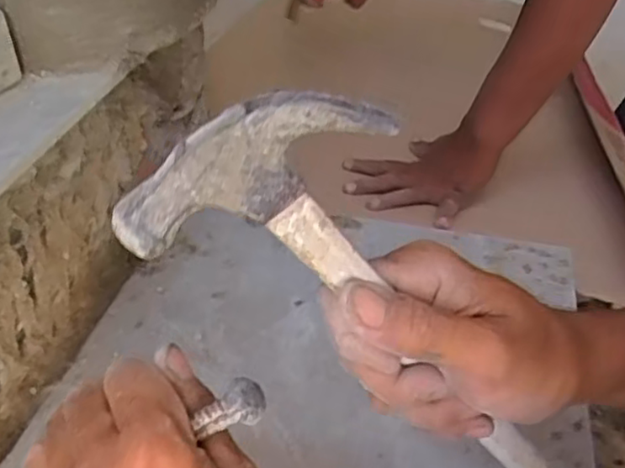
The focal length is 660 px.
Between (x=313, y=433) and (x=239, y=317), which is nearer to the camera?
(x=313, y=433)

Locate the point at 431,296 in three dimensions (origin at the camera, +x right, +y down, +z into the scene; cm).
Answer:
(5.1, 2.7, 28.1)

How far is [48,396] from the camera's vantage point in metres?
0.461

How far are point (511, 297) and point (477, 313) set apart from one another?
17 mm

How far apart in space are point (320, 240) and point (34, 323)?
286 mm

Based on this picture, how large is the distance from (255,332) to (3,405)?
179mm

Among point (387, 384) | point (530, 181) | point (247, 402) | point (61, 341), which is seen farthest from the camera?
point (530, 181)

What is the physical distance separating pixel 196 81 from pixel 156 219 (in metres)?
0.448

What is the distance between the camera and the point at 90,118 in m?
0.487

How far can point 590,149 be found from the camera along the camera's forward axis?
739 mm

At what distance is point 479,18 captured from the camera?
1.292 m

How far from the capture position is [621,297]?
611 millimetres

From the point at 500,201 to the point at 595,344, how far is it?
0.428 metres

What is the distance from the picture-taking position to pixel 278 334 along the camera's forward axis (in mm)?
510

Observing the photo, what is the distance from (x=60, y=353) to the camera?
1.592 feet

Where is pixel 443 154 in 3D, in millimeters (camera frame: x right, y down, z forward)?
(145, -88, 726)

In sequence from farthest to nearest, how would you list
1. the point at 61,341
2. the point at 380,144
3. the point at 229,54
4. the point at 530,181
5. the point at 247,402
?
the point at 380,144 > the point at 229,54 > the point at 530,181 > the point at 61,341 > the point at 247,402

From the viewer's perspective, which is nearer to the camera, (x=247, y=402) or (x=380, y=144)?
(x=247, y=402)

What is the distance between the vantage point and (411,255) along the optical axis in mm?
288

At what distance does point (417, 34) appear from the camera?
1.253 metres

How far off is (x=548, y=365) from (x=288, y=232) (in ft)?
0.400

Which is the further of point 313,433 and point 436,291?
point 313,433

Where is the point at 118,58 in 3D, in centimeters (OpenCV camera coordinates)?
(-13.8, -12.5, 47.5)
